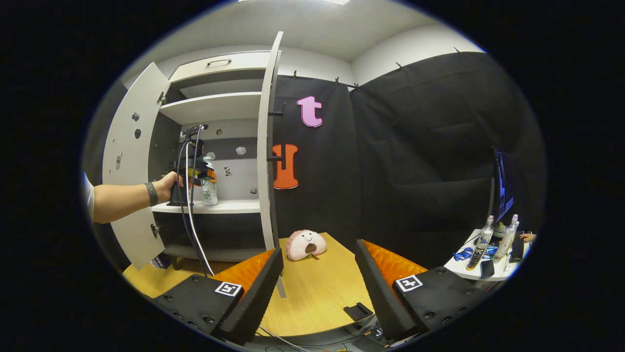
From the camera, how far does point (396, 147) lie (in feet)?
2.989

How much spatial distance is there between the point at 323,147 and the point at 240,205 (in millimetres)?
721

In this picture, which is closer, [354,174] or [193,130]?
[193,130]

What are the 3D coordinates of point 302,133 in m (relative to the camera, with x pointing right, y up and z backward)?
(-0.073, 0.359, -1.019)

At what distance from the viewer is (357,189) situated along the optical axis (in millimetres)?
1138

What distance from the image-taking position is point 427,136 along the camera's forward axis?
0.708m

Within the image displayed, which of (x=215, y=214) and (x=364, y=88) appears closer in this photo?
(x=215, y=214)

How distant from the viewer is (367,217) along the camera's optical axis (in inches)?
43.40

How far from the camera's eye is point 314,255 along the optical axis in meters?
0.799

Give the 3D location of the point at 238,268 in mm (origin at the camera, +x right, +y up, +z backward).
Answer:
(-60, -80, -95)

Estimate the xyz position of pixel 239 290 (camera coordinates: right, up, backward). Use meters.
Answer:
(-0.043, -0.073, -0.062)

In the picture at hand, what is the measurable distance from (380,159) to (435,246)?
0.774 meters

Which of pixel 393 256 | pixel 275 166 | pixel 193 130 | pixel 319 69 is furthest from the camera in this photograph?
pixel 319 69

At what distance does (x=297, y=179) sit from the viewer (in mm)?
1019

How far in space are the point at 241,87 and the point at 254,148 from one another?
375 mm

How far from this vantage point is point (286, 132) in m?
0.985

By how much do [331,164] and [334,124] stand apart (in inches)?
13.69

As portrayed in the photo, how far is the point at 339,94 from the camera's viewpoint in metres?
1.107

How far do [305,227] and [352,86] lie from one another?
1.404 meters

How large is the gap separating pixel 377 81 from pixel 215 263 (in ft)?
5.667

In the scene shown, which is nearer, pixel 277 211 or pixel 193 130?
pixel 193 130

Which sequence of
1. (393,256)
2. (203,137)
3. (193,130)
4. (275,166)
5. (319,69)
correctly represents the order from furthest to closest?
(319,69) > (275,166) > (203,137) > (193,130) > (393,256)

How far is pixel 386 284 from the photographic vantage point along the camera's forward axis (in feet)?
0.226
